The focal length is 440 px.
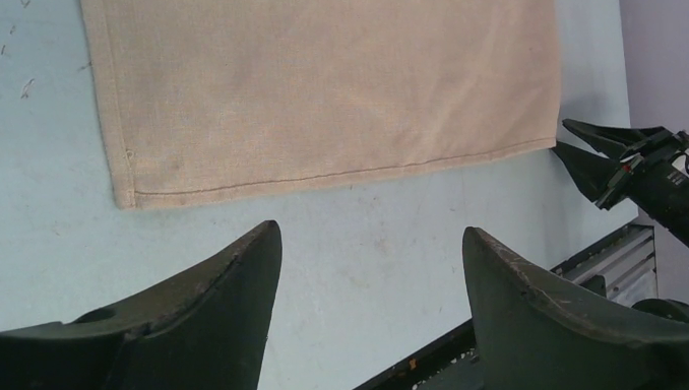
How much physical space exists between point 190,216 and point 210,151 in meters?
0.043

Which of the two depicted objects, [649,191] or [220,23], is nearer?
[220,23]

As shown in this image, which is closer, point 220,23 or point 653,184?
point 220,23

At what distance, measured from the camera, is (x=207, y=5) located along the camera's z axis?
11.14 inches

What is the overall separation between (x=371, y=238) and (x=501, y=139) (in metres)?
0.203

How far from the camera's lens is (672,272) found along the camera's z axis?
0.700m

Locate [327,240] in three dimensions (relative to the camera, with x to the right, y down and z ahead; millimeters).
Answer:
(-12, 35, 338)

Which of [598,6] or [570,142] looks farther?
[598,6]

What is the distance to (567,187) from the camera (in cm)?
55.0

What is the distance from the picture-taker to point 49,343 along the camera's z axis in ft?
0.155

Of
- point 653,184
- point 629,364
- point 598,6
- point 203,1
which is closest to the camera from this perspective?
point 629,364

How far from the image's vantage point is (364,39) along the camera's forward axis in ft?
1.166

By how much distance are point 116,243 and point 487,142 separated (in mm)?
350

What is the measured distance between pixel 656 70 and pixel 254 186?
26.70 inches

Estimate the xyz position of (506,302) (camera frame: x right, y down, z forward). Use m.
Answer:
(0.037, 0.024, 0.098)

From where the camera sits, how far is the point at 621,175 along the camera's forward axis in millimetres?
458

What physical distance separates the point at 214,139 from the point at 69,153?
0.079 m

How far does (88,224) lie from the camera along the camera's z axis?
0.248 meters

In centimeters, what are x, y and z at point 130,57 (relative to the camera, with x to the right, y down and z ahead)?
(-12.3, -8.0, 25.8)

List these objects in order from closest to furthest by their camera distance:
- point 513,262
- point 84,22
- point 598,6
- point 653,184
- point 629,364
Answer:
1. point 629,364
2. point 513,262
3. point 84,22
4. point 653,184
5. point 598,6

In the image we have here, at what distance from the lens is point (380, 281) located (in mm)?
369

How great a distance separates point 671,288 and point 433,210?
1.904 feet

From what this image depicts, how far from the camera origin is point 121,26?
0.255 metres
